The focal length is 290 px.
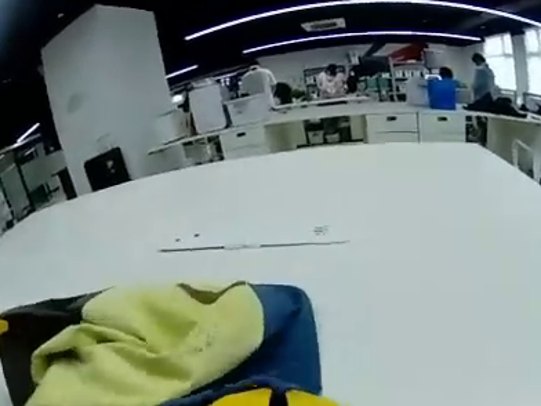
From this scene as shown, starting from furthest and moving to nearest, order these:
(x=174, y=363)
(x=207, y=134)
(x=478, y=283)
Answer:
(x=207, y=134)
(x=478, y=283)
(x=174, y=363)

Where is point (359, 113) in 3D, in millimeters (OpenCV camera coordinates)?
(649, -679, 2029)

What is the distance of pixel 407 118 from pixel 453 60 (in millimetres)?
4476

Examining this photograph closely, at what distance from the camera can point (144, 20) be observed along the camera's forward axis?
262.9 centimetres

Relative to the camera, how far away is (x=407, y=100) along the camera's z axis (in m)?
2.451

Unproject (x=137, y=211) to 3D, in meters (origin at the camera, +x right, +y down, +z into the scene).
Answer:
(-0.346, 0.014, 0.704)

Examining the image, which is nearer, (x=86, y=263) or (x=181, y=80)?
(x=86, y=263)

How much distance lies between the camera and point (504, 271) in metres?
0.245

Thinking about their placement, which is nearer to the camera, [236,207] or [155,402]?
[155,402]

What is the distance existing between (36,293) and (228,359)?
47.7cm

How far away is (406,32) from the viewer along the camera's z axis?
501.6 cm

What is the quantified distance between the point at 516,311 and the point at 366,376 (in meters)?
0.168

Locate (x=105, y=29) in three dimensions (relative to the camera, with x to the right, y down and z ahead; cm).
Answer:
(-157.4, -179.1, 215.7)

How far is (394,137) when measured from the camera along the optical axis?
1983mm

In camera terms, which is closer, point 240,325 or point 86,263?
point 240,325

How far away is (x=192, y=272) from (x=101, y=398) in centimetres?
23.4

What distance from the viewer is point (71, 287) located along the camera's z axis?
1.304 ft

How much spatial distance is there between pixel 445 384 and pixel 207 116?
93.59 inches

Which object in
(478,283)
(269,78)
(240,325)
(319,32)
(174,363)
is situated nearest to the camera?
(174,363)

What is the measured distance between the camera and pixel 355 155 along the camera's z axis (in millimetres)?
806

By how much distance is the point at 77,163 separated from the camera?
2529mm

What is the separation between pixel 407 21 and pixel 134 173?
19.066 ft

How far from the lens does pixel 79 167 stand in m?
2.542
